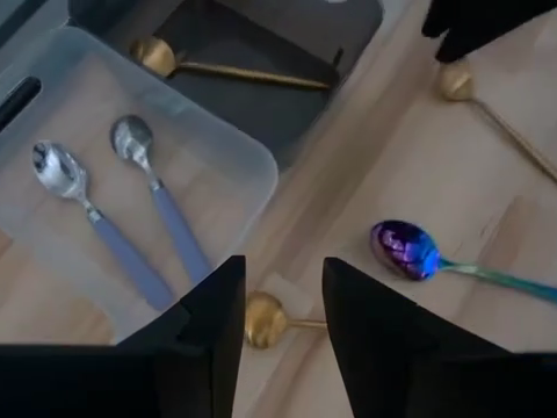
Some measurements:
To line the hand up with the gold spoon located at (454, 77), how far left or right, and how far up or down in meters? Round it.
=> Right: 0.16m; up: 0.06m
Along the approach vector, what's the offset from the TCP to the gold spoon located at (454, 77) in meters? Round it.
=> 0.24m
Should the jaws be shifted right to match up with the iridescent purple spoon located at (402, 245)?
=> Yes
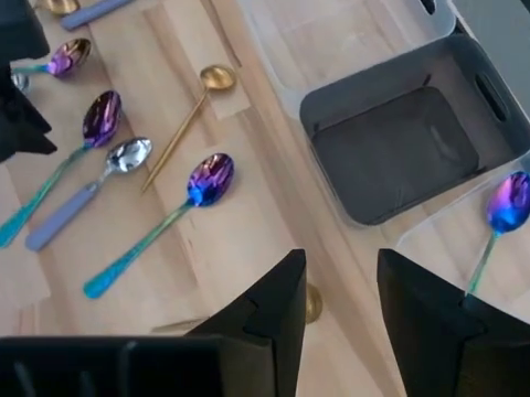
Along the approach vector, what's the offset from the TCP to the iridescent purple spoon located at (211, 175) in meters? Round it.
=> 0.26m
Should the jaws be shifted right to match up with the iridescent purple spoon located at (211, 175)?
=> No
